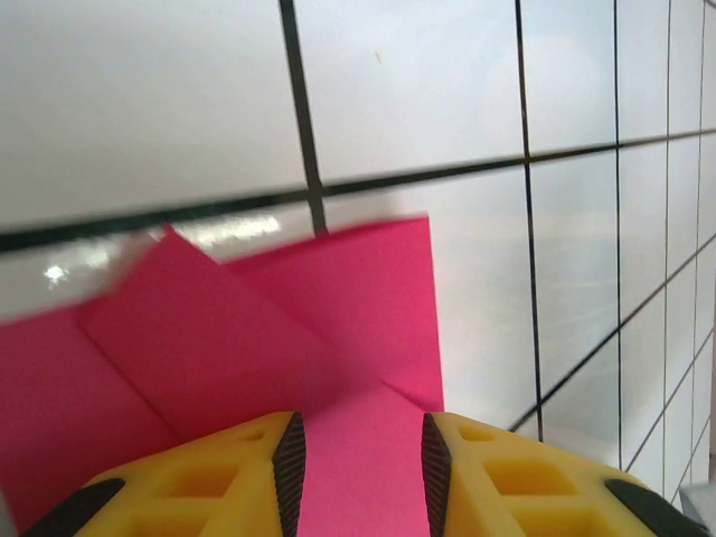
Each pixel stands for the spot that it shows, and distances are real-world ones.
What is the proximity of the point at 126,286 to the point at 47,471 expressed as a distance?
3.0 cm

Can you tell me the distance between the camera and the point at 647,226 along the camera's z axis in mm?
272

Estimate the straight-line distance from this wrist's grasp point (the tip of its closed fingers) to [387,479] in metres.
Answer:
0.032

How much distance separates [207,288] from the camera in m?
0.082

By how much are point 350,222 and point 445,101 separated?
0.051m

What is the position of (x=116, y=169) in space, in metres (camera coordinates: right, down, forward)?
(-0.039, -0.017, 0.071)

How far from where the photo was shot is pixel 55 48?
0.213ft

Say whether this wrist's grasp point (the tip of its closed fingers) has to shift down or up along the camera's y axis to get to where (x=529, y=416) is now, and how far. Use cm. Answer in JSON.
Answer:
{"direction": "down", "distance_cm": 2.5}

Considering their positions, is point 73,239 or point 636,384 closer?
point 73,239

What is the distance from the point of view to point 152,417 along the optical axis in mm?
77

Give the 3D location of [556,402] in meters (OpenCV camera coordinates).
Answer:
(0.089, 0.058, 0.196)

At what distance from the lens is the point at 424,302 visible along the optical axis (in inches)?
4.88

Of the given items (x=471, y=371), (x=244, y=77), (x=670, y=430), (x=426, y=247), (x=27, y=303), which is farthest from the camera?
(x=670, y=430)

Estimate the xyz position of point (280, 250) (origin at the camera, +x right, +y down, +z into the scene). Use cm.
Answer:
(-1.6, -0.4, 9.3)

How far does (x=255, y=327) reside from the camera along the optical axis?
89 mm

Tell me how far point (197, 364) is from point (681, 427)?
1.468 ft

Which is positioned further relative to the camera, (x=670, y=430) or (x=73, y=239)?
(x=670, y=430)

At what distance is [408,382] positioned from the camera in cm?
12.0

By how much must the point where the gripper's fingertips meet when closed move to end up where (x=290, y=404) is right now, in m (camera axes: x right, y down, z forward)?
(-0.016, -0.005, 0.002)

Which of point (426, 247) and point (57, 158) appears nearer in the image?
point (57, 158)

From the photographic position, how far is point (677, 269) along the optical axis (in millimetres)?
334

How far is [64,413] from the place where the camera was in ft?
0.223

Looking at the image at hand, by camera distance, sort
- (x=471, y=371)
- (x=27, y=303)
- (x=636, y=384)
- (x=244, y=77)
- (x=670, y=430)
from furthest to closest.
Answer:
(x=670, y=430), (x=636, y=384), (x=471, y=371), (x=244, y=77), (x=27, y=303)

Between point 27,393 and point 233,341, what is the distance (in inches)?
1.30

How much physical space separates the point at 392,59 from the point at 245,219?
59mm

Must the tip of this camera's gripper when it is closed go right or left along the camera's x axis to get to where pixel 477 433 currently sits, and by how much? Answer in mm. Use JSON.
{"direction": "right", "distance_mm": 20}

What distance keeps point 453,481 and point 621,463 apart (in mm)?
264
